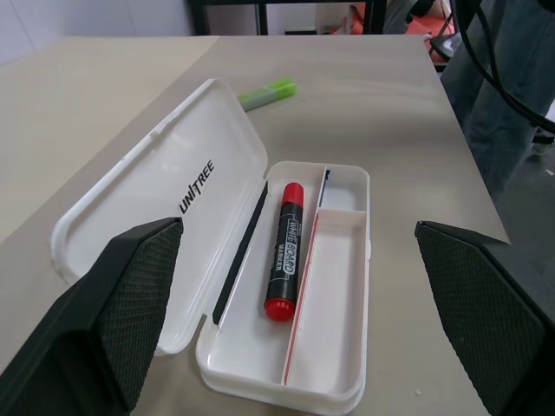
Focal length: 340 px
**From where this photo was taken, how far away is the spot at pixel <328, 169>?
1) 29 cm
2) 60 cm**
1

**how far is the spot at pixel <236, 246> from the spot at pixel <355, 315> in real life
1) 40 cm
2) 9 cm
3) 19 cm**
2

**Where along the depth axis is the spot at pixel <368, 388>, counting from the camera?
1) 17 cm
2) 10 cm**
1

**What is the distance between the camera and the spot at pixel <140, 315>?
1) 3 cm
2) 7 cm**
2

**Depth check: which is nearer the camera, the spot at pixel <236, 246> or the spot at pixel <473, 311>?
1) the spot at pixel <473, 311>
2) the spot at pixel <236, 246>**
1

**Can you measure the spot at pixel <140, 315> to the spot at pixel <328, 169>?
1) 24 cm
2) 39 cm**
1

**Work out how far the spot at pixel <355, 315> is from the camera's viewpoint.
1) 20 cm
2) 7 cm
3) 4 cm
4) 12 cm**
1

